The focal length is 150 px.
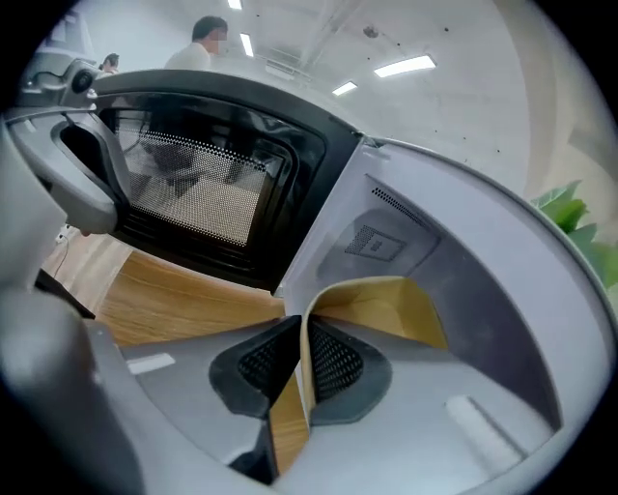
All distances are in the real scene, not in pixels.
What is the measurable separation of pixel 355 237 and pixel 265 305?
0.571 ft

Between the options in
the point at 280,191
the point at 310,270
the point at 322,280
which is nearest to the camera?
the point at 280,191

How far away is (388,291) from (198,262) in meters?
0.236

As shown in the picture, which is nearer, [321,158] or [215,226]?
[321,158]

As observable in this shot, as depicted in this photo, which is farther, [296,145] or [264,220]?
[264,220]

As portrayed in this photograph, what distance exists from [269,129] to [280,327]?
147 millimetres

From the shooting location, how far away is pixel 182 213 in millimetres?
142

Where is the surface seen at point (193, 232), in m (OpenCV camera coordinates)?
(-0.147, -0.015, 0.158)

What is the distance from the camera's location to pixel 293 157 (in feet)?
0.367

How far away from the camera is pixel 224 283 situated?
8.03 inches

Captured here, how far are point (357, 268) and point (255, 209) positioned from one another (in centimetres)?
20.0

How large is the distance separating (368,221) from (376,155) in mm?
100

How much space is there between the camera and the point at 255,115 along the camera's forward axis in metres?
0.086

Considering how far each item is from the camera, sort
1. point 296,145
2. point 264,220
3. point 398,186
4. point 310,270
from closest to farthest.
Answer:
1. point 398,186
2. point 296,145
3. point 264,220
4. point 310,270

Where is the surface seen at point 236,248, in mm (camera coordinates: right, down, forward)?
(-95, 6, 180)

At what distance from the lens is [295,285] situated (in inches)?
7.78

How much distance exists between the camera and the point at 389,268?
28.5cm

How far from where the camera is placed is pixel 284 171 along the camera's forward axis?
0.405 ft

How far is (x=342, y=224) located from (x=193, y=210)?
6.72 inches

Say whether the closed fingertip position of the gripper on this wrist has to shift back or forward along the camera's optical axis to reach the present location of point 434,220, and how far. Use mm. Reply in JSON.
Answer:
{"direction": "back", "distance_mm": 44}

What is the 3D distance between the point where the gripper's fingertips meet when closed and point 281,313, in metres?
0.128

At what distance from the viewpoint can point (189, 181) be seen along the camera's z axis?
0.122m

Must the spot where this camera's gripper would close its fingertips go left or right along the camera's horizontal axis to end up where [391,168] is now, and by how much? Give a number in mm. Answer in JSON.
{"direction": "right", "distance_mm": 66}

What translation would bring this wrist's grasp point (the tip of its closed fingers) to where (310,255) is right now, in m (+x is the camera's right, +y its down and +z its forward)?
(0.009, -0.040, 0.062)

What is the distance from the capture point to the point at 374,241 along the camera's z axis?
0.728 feet

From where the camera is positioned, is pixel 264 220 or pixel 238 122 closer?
pixel 238 122

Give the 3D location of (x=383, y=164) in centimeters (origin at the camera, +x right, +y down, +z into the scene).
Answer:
(5.7, -6.1, 9.6)
